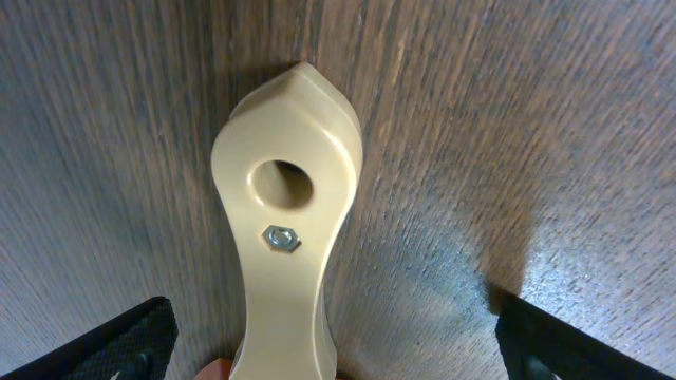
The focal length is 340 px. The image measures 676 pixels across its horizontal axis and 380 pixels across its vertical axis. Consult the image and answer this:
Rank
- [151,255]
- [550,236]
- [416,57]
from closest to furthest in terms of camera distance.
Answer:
[416,57], [550,236], [151,255]

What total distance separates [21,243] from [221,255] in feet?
0.227

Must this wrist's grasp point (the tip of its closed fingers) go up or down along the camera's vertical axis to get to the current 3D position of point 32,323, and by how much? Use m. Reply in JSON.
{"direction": "down", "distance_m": 0.023}

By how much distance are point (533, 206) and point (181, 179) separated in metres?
0.085

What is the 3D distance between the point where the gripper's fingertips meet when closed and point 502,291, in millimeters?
48

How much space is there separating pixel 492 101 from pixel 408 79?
1.7 centimetres

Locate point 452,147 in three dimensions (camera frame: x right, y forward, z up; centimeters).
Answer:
(2.5, 7.1, 0.9)

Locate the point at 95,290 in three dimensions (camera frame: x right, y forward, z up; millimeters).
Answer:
(-87, 123, -37)

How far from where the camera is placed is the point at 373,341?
0.393 ft

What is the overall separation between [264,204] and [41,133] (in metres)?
0.064

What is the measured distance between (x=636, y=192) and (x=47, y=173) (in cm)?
14.2

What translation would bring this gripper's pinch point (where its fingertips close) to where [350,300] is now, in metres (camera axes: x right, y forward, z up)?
(0.005, 0.012, 0.000)

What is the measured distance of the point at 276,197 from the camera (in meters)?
0.063

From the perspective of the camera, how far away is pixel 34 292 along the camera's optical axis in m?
0.130

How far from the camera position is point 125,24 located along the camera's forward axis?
0.064 meters

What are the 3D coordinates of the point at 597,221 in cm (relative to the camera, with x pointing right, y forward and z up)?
(6.0, 7.8, -0.7)

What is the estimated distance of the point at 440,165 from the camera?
0.074 meters

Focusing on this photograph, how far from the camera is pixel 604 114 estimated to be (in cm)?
6.3

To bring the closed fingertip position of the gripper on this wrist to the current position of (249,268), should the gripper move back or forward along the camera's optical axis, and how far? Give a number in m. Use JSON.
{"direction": "back", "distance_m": 0.020}

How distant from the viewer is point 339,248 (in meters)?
0.094

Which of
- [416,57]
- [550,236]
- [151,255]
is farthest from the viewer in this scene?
[151,255]

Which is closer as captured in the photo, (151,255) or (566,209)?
(566,209)

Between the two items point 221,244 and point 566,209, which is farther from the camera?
point 221,244

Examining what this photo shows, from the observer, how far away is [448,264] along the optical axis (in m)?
0.092

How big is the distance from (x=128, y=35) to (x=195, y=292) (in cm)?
8.2

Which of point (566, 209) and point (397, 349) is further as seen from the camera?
point (397, 349)

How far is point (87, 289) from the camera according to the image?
124mm
